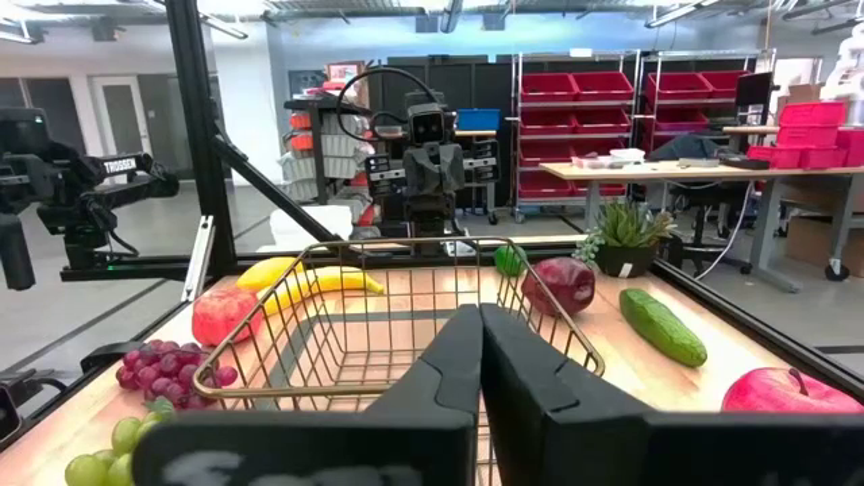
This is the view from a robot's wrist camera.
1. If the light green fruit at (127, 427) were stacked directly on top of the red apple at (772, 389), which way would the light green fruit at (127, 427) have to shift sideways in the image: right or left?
right
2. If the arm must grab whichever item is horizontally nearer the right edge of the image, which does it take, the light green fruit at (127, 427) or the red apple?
the red apple
